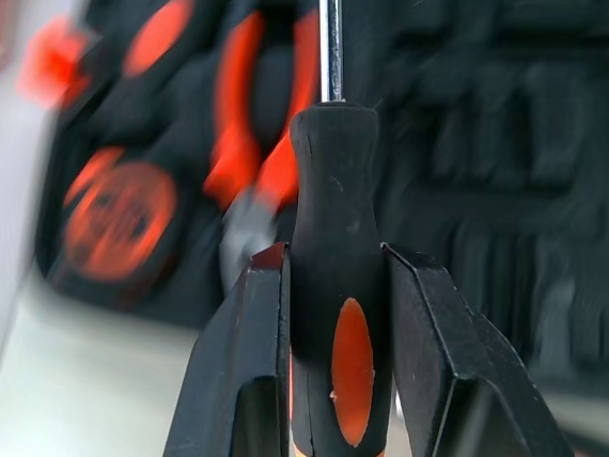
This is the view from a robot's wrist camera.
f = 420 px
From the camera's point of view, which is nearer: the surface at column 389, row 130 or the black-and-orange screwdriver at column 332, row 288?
the black-and-orange screwdriver at column 332, row 288
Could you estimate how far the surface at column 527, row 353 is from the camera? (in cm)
15.3cm
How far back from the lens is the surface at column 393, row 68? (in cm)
18.7cm
